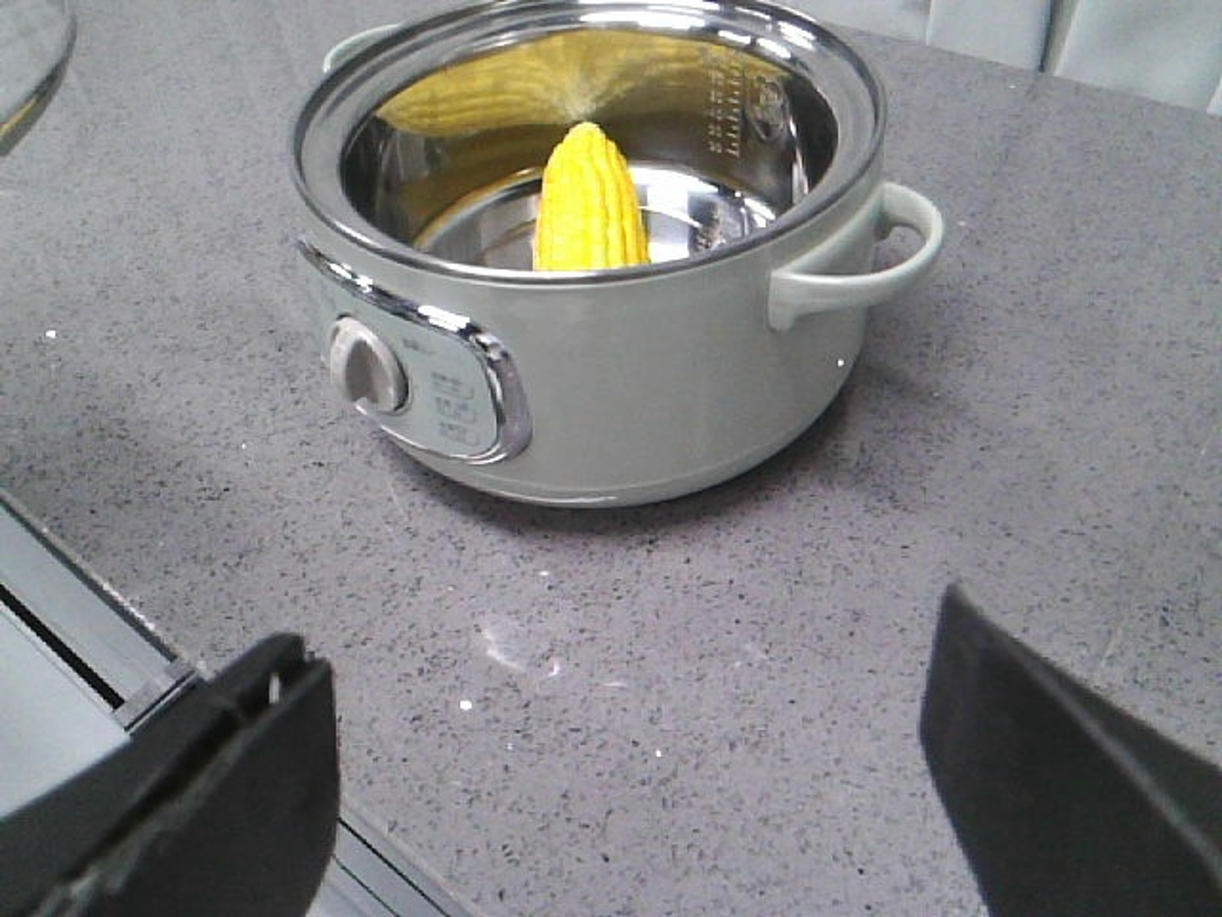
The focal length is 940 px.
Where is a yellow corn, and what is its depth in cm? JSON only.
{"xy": [587, 228], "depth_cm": 39.7}
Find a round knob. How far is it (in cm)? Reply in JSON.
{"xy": [367, 373], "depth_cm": 35.6}
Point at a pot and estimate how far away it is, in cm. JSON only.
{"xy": [617, 386], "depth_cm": 33.4}
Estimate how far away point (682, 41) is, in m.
0.46
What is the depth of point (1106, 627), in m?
0.36
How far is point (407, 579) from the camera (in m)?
0.39
